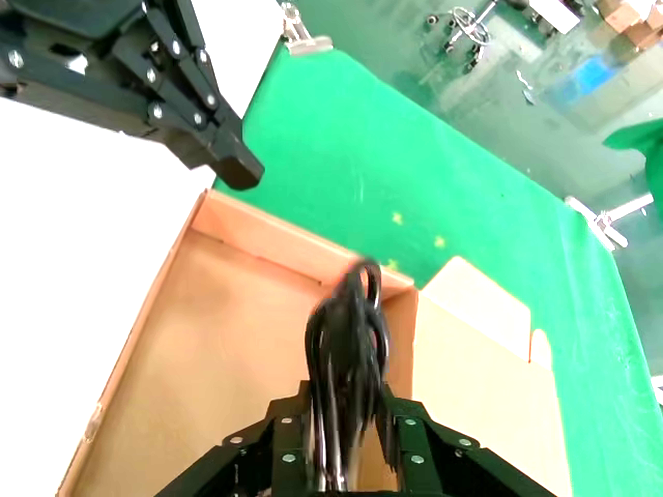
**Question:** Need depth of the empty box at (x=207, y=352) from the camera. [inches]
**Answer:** Maybe 11.0 inches.

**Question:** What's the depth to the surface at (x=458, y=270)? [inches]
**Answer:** Its depth is about 14.3 inches.

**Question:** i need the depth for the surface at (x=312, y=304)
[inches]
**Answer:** That's 13.3 inches.

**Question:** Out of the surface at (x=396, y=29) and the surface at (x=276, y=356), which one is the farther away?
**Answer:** The farther one is the surface at (x=396, y=29).

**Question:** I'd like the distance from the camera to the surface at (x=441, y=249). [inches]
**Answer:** 18.0 inches.

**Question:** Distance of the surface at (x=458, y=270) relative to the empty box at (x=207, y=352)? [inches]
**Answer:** I'd say 8.7 inches.

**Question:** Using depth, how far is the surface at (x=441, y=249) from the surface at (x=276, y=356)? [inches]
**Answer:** That's roughly 9.4 inches.

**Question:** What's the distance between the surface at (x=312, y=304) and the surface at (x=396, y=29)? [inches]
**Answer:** Estimated: 106.6 inches.

